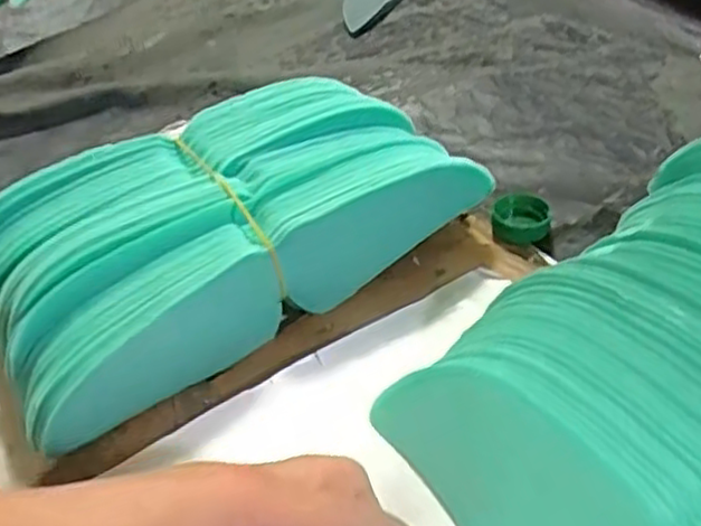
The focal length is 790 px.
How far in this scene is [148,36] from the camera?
567mm

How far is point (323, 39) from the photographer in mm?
570

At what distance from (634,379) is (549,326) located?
4.2 centimetres

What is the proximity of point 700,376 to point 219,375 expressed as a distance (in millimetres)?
210

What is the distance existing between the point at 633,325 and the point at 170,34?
400mm

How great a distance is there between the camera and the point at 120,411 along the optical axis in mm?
353

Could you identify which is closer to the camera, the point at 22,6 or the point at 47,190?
the point at 47,190

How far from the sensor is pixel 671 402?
0.293 meters

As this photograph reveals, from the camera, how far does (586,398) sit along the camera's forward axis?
304mm

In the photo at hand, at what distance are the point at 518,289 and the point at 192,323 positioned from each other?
144 mm

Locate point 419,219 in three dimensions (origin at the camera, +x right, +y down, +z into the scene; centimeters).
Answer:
(3.4, -2.1, 39.0)

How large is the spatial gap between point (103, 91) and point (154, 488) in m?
0.386

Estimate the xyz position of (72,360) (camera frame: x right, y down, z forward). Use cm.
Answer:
(-11.4, 4.0, 32.7)

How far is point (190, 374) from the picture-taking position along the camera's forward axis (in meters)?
0.365

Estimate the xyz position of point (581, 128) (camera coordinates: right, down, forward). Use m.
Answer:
(0.144, -0.084, 0.489)

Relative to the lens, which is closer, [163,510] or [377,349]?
[163,510]

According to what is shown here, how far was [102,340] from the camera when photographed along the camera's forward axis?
12.91 inches

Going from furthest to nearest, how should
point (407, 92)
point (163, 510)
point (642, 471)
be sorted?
1. point (407, 92)
2. point (642, 471)
3. point (163, 510)

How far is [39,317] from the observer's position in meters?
0.343

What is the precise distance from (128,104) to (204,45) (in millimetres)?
77

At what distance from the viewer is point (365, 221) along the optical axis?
14.72 inches

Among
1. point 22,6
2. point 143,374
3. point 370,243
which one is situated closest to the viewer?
point 143,374

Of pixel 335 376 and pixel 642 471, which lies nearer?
pixel 642 471
